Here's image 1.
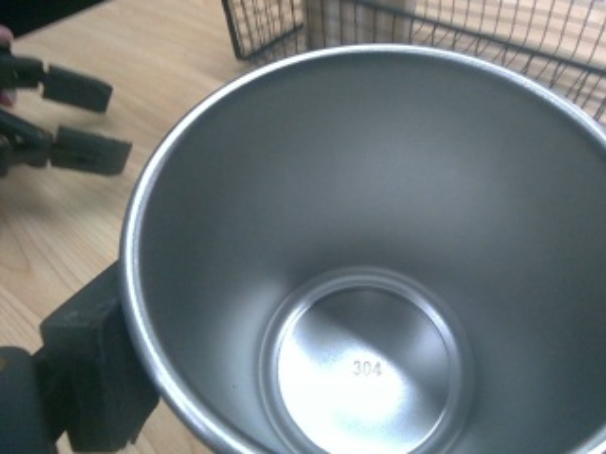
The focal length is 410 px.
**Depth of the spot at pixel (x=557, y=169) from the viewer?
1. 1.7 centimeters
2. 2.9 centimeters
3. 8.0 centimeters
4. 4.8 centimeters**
3

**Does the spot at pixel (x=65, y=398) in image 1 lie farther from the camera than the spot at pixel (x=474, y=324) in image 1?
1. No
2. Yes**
1

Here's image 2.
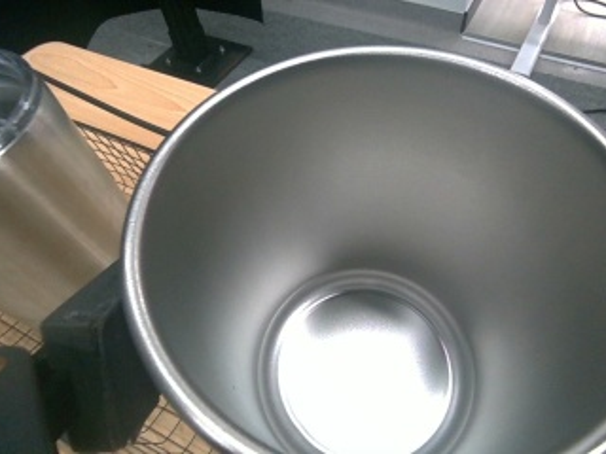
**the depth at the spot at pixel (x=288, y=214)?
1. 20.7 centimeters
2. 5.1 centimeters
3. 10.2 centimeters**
3

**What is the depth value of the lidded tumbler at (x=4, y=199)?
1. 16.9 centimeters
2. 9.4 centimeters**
1

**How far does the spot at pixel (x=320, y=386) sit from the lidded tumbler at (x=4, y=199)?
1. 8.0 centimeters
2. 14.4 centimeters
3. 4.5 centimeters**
2

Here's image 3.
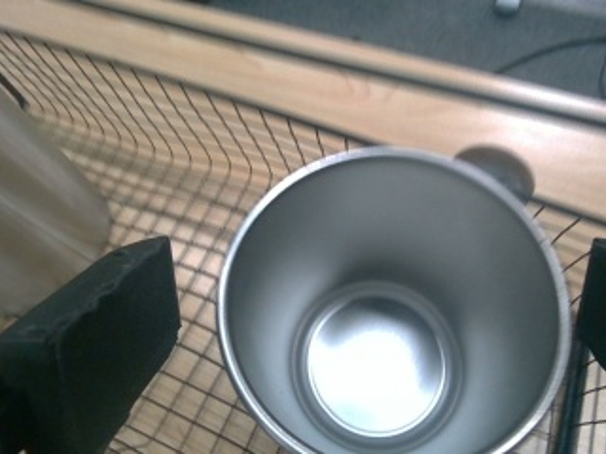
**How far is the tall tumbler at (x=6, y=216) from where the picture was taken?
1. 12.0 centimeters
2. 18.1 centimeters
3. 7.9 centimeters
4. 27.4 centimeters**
2

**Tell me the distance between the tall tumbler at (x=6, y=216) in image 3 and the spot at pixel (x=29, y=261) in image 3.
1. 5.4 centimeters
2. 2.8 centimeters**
2

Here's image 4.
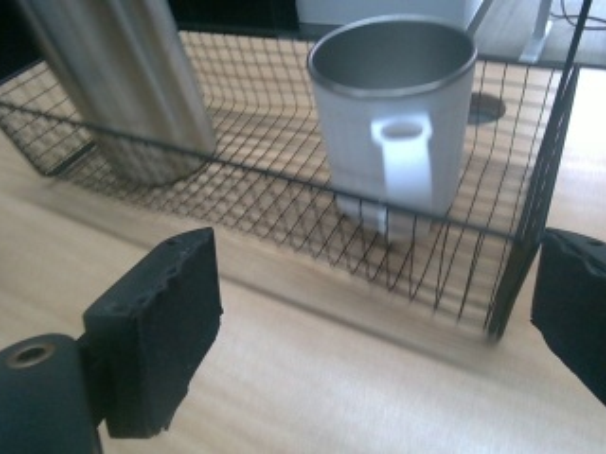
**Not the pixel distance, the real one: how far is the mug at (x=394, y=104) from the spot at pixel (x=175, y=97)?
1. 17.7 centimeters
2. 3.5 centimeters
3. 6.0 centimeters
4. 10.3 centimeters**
1

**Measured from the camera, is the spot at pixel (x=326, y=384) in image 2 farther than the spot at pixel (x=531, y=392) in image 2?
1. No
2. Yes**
2

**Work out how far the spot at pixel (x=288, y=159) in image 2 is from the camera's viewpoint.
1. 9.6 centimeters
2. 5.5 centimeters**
1

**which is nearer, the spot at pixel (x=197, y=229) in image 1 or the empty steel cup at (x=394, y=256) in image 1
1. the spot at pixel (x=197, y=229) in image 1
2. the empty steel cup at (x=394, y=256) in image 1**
1

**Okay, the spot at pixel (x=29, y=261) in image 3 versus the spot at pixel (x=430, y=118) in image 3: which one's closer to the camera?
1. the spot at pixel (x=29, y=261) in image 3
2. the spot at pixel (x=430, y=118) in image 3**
1

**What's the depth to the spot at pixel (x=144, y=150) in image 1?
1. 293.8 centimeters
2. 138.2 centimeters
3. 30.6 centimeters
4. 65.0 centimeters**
3

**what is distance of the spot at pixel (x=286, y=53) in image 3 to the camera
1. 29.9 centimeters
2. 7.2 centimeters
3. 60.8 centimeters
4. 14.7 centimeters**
1

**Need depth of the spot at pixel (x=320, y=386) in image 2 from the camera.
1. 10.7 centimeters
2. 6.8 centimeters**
1

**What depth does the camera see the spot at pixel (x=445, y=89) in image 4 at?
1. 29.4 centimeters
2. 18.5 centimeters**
2

